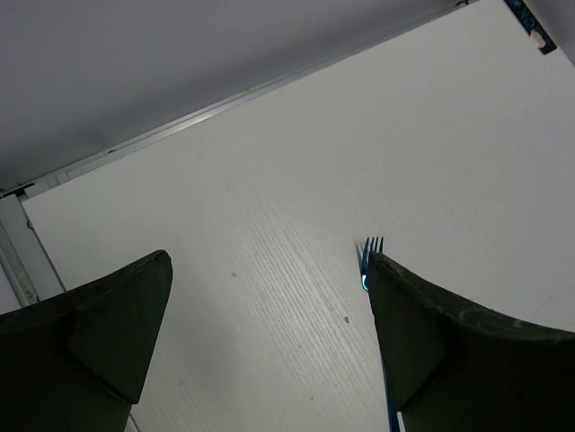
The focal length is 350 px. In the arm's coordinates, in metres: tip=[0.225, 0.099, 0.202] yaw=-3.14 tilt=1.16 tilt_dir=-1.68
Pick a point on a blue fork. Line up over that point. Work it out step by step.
Blue fork: pixel (374, 245)
Where the gripper would land: (227, 289)
Gap right in the image ≈ 0.152 m
Gap up in the image ≈ 0.049 m
Image right, in the arm's axes = (cos(yaw), sin(yaw)) = (cos(-3.14), sin(-3.14)) = (-1.000, -0.002)
Image up, in the arm's axes = (-sin(yaw), cos(yaw)) = (0.002, -1.000)
Move = gap right × image right + gap up × image up = 0.152 × (-1.000, -0.002) + 0.049 × (0.002, -1.000) = (-0.152, -0.049) m
Target = tip + move = (0.225, 0.099) + (-0.152, -0.049) = (0.073, 0.050) m
Distance to move = √((-0.152)² + (-0.049)²) = 0.160 m
Already lined up (within 0.02 m)? 0.160 ≥ 0.02, so no
